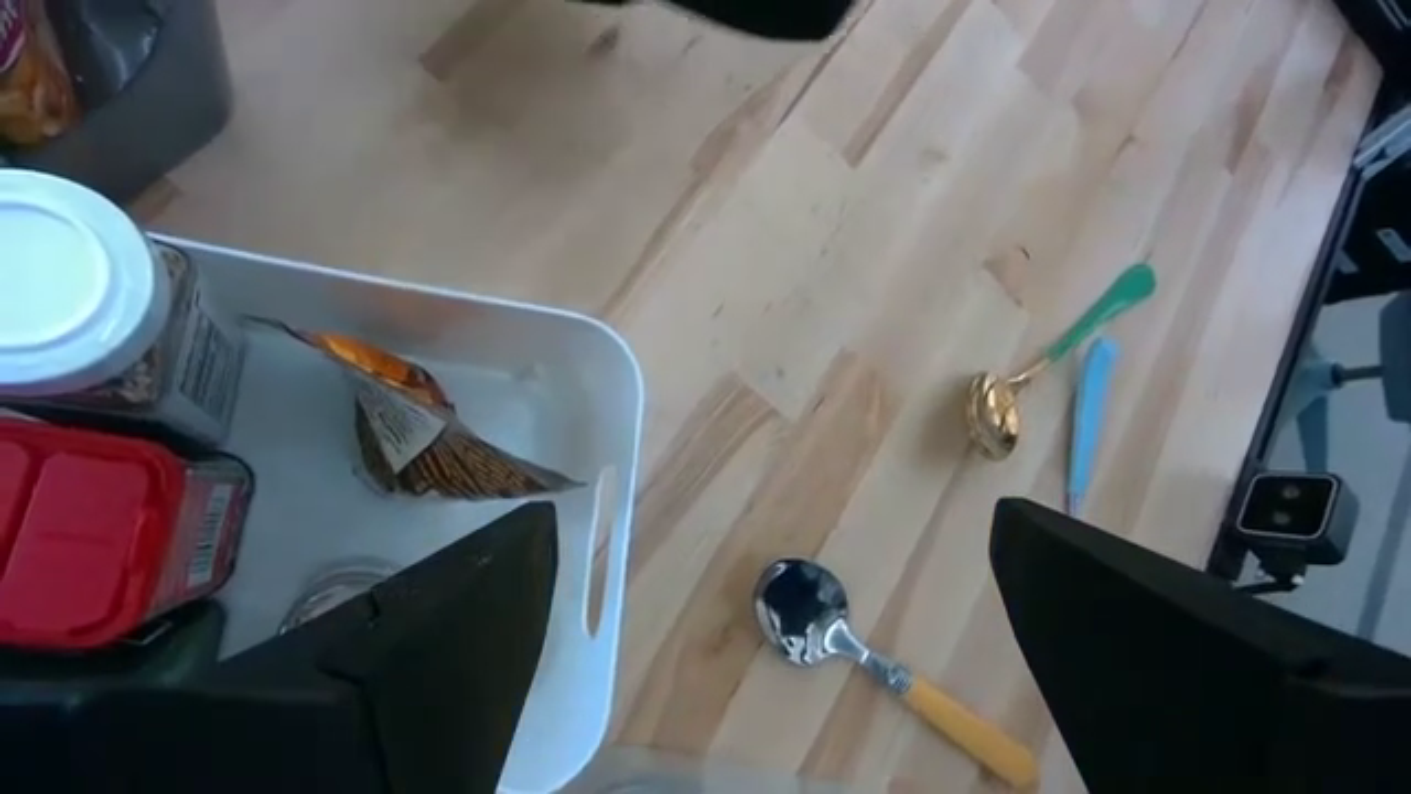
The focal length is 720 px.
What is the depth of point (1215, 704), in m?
0.07
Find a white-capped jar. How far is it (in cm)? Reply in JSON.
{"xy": [120, 340], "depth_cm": 14.6}
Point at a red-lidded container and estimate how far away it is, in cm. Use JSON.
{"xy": [120, 514], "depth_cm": 16.2}
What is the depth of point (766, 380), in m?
0.33
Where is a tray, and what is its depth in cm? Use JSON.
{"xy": [536, 384], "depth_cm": 28.7}
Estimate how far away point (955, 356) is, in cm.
37.0
